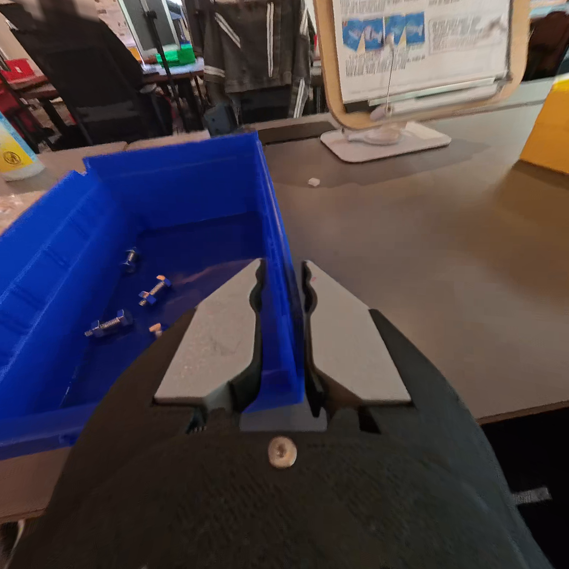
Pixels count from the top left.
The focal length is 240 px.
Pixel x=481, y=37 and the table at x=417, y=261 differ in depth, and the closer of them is the table at x=417, y=261.
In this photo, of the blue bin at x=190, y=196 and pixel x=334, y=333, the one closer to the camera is pixel x=334, y=333.
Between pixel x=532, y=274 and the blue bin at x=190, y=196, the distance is 0.409 m.
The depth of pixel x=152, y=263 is 0.307 m.
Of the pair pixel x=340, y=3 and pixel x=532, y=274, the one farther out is pixel x=340, y=3.
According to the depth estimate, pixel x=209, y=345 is 0.079 m from the camera.
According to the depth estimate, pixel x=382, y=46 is 0.336 m from the camera.
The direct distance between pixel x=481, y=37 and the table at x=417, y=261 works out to 0.383 m.
